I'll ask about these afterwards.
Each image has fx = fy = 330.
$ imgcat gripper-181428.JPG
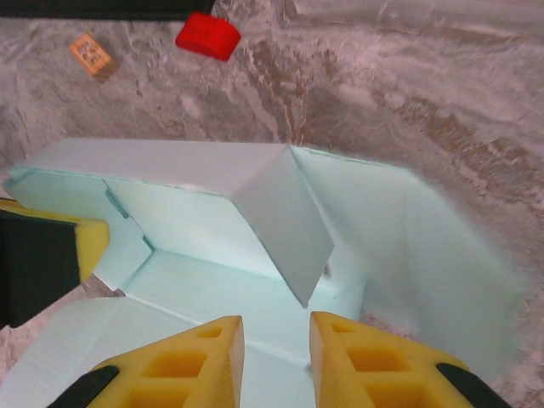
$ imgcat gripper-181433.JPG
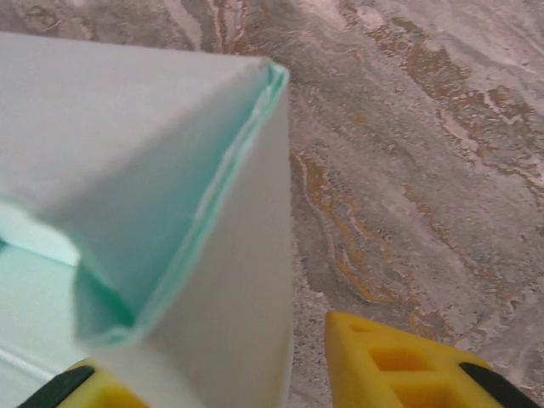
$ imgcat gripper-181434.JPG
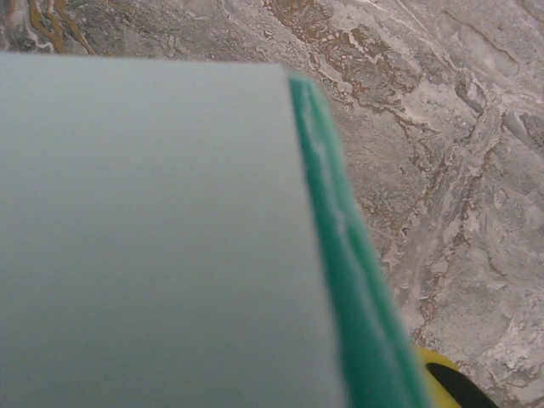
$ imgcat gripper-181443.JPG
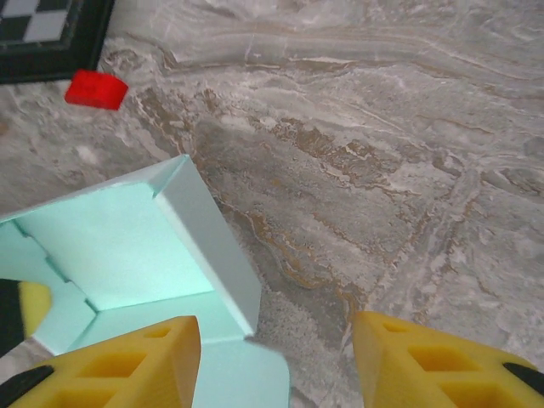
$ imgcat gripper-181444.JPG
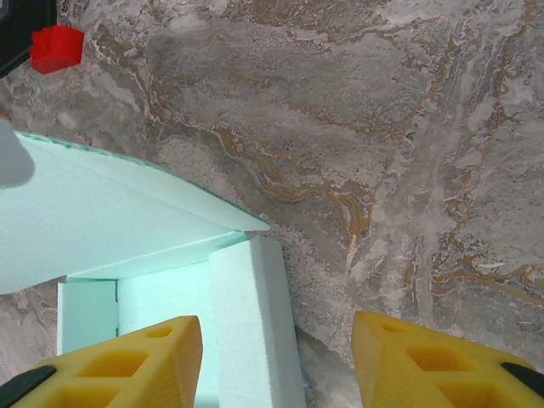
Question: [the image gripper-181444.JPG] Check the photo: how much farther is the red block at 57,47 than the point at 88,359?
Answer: 9.6 inches.

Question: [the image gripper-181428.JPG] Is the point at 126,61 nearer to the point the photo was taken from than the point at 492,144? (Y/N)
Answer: N.

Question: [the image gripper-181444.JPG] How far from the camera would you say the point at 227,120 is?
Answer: 9.0 inches.

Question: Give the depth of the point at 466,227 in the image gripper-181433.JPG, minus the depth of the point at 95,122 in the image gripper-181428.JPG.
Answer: -6.9 inches.

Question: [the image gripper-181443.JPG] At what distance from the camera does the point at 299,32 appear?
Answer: 14.3 inches.

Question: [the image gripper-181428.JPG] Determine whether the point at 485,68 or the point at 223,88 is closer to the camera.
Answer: The point at 485,68.

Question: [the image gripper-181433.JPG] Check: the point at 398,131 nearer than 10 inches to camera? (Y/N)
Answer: Y.

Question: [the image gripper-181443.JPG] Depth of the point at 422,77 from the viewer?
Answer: 12.7 inches.

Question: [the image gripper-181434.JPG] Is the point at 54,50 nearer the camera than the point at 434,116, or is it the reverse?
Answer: The point at 54,50.

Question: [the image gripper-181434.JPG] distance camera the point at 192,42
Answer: 6.1 inches.

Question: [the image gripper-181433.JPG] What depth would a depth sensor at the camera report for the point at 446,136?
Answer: 7.1 inches.

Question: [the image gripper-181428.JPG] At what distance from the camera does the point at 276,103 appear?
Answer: 11.8 inches.

